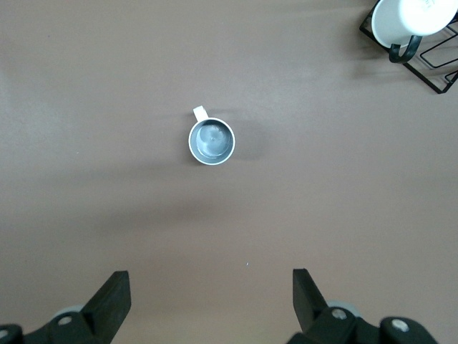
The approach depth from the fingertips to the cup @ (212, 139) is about 41.6 cm.
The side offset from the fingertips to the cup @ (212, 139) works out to 2.3 cm to the left.
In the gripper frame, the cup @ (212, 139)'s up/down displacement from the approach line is 8.1 cm up.
